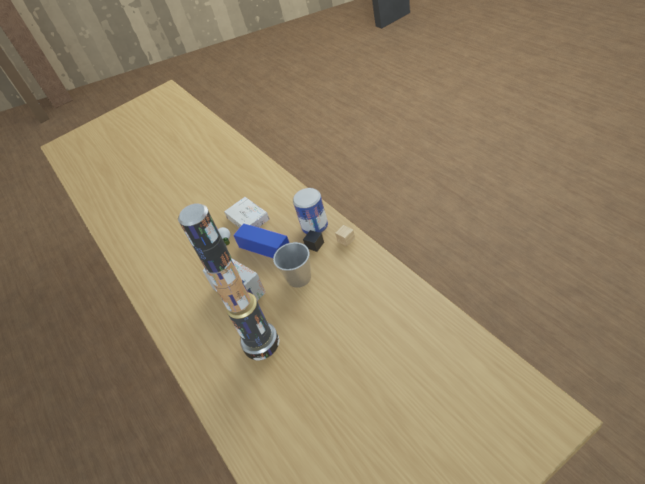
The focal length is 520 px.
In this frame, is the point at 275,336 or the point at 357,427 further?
the point at 275,336

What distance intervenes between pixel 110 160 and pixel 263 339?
3.554 ft

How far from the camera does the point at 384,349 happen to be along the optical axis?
1122mm

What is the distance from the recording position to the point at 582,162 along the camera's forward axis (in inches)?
87.83

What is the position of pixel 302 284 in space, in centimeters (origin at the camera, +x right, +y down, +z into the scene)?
(-4.8, 10.4, 127.9)

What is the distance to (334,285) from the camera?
1.270 m

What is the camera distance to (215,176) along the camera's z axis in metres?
1.668

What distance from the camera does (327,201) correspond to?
7.836 feet

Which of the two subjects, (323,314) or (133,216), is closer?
(323,314)

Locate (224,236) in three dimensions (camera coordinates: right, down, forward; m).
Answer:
(-0.267, -0.014, 1.424)

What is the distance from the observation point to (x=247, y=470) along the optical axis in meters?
1.003

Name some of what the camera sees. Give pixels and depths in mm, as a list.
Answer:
- can (205, 237): 899 mm
- cube (314, 240): 1334 mm
- box (247, 214): 1469 mm

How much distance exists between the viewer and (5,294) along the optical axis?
2.399 meters

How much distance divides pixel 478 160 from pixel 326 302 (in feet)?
4.672

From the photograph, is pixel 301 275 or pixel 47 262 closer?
pixel 301 275

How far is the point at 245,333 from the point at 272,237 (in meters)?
0.322

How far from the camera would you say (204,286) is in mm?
1352

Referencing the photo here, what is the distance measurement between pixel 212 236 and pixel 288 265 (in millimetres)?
417
